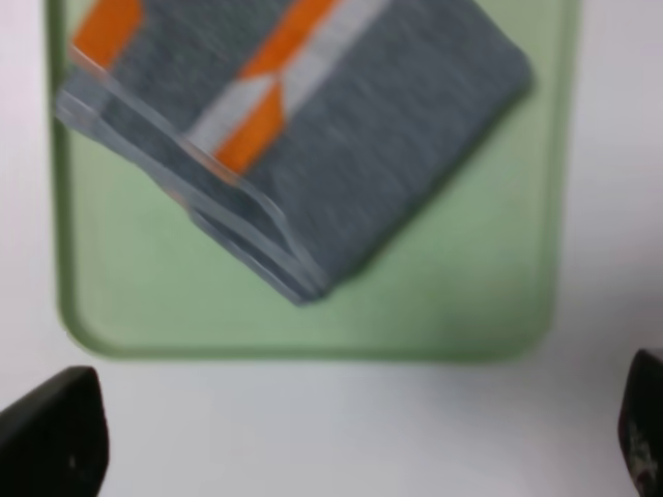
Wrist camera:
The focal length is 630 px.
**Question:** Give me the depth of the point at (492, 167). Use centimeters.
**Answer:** Approx. 34.4 cm

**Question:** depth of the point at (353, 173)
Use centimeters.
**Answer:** Approx. 30.4 cm

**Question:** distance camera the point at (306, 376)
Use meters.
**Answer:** Approx. 0.365 m

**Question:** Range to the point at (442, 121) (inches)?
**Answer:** Approx. 11.7 in

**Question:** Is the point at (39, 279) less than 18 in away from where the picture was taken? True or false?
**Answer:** True

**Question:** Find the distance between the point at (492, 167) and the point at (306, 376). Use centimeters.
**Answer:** Approx. 15.8 cm

